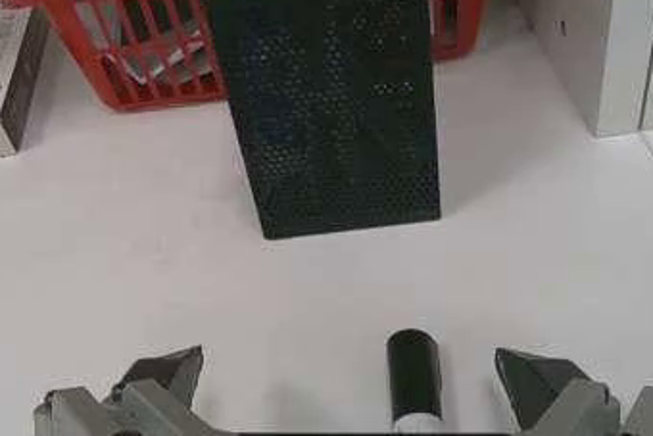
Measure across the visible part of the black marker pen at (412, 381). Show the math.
True size ≈ 1.6 cm
Opposite edges: (388, 383), (440, 380)
Size in pixels = √((440 - 388)² + (383 - 380)²) = 52 px
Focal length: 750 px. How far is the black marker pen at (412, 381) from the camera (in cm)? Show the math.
Distance = focal length · true size / size in pixels = 750 · 1.6 / 52 = 23.1 cm
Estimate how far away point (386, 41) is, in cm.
24.4
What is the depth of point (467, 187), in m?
0.309
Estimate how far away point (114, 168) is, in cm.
35.3
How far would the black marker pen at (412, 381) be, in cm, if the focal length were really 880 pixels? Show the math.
Distance = focal length · true size / size in pixels = 880 · 1.6 / 52 = 27.1 cm
